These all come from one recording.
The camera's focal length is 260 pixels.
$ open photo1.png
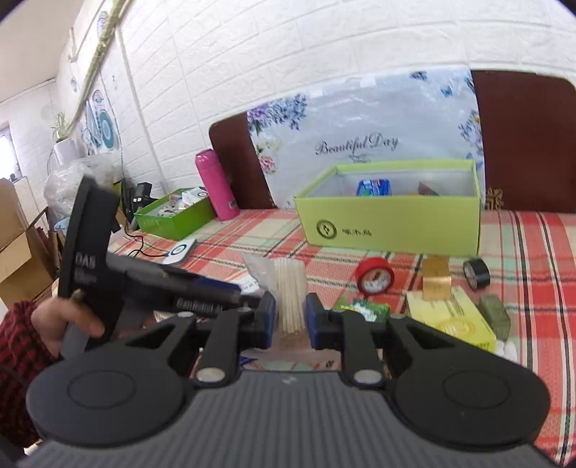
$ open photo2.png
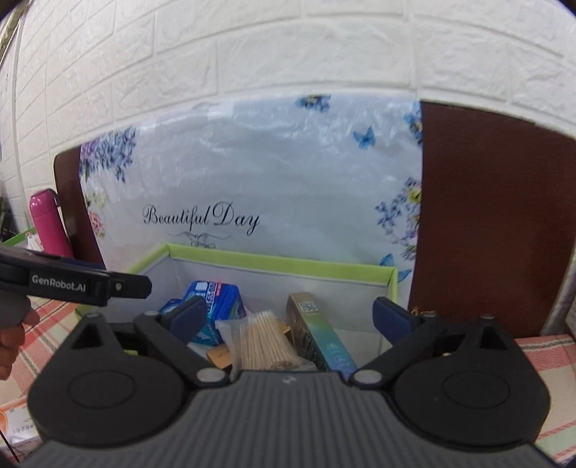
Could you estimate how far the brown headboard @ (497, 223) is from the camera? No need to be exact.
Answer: It's 20 centimetres away.
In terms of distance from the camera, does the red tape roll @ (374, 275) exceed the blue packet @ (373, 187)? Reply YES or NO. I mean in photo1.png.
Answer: NO
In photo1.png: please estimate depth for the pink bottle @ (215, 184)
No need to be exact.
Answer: That's 68 centimetres.
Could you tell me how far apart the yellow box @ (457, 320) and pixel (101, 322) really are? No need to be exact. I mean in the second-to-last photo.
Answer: Somewhere around 30 centimetres.
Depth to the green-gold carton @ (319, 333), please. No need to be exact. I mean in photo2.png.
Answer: It's about 22 centimetres away.
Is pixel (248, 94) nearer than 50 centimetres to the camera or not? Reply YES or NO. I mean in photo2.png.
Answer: YES
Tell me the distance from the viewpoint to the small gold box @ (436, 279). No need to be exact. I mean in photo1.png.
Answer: Maybe 23 centimetres.
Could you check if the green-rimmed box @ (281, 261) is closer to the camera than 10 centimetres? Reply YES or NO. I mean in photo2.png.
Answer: NO
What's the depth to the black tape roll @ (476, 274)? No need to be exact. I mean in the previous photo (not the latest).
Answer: I'd estimate 25 centimetres.
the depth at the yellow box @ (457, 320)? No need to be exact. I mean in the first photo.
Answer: Roughly 19 centimetres from the viewpoint.
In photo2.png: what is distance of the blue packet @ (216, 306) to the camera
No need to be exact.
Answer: 25 centimetres.
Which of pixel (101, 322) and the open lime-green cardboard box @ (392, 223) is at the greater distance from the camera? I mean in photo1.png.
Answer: The open lime-green cardboard box @ (392, 223) is more distant.
